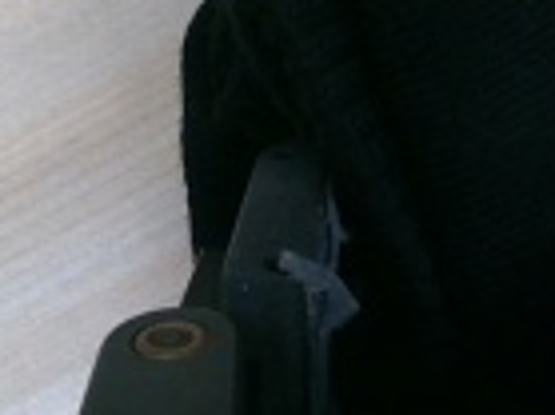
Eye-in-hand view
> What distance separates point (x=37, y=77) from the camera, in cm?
14.5
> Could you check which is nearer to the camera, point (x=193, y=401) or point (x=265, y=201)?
point (x=193, y=401)
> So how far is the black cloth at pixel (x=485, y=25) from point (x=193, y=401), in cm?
4.3
